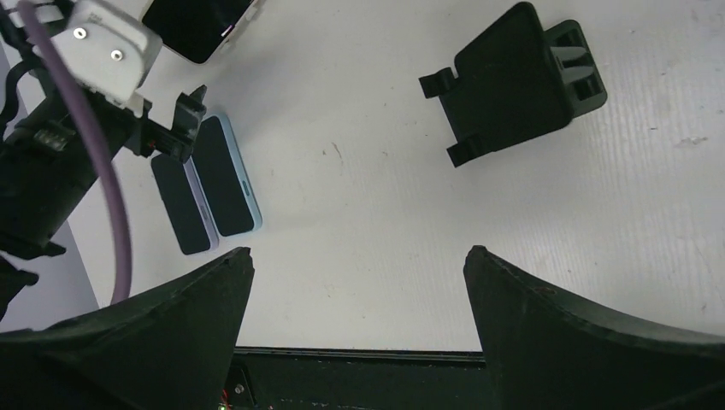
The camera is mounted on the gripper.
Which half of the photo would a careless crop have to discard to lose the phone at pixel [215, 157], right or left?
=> left
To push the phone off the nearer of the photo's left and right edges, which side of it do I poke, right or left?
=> right
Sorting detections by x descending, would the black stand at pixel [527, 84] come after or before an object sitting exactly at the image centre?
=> before
